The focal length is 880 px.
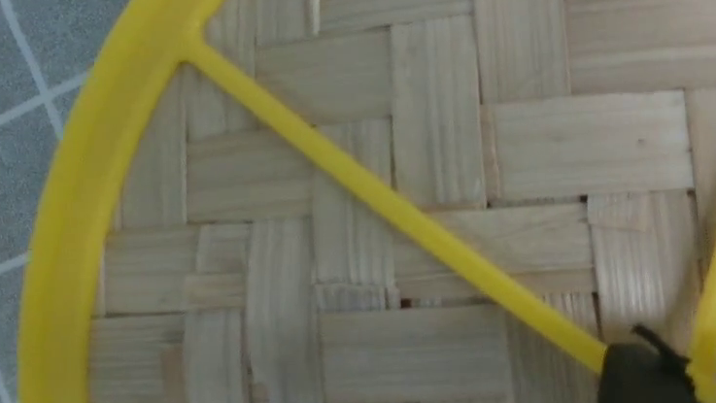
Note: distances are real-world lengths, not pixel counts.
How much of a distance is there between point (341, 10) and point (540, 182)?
0.044 m

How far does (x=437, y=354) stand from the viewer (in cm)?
14.0

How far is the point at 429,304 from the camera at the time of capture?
0.460ft

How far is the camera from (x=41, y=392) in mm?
151

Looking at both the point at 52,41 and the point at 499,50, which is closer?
the point at 499,50

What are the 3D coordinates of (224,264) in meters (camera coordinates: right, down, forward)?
(-0.022, 0.011, 0.148)

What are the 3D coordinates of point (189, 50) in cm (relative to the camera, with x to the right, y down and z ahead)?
(-2.9, -2.6, 15.1)

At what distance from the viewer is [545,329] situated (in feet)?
0.433

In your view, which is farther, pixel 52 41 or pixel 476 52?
pixel 52 41

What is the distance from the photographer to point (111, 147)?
5.97 inches

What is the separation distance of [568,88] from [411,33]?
0.027 meters

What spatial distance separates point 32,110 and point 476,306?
167mm

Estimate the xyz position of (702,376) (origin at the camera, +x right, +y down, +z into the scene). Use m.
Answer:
(0.049, 0.025, 0.125)

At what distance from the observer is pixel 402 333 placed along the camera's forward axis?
0.462 feet

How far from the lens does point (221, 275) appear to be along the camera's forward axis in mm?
148

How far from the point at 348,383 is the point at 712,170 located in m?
0.065

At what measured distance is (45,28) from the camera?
9.85 inches

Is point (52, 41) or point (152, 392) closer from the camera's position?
point (152, 392)

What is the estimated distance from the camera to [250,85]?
5.81 inches

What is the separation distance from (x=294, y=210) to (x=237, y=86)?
0.076 feet

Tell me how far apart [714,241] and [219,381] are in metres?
0.081
